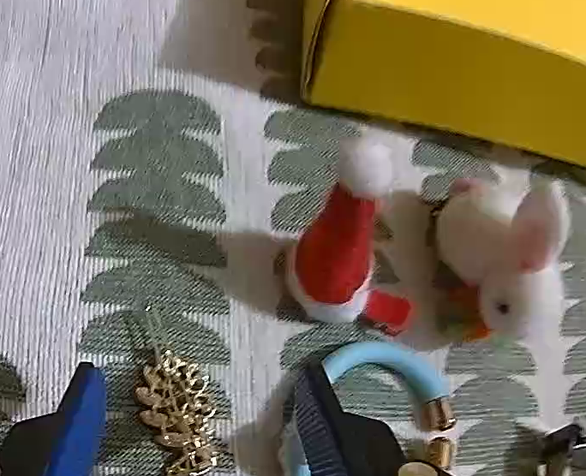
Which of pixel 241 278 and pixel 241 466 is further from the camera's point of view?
pixel 241 278

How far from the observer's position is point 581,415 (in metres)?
0.195

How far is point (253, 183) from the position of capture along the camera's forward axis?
187 mm

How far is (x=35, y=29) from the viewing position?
197mm

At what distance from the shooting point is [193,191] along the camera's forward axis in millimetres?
180

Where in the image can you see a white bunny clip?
(511, 255)

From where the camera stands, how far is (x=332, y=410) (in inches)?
3.87

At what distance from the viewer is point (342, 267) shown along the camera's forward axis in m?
0.150

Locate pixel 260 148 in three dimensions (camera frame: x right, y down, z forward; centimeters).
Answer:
(-1.2, -3.3, 19.2)

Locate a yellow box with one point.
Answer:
[489, 45]

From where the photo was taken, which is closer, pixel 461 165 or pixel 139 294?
pixel 139 294

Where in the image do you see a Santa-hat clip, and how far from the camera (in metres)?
[339,251], 0.145 metres

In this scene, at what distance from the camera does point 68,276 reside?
0.158 m

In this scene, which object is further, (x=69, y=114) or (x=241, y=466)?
(x=69, y=114)

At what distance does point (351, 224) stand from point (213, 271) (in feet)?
0.183

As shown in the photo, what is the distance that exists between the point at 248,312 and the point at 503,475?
0.116 m

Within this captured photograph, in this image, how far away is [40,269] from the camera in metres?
0.157

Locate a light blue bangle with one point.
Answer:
(378, 388)

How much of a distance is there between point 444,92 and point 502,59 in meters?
0.027

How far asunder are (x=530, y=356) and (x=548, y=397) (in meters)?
0.020

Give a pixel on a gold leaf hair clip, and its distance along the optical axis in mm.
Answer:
[176,422], 147 mm

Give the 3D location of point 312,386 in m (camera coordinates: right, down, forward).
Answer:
(0.005, 0.031, 0.108)
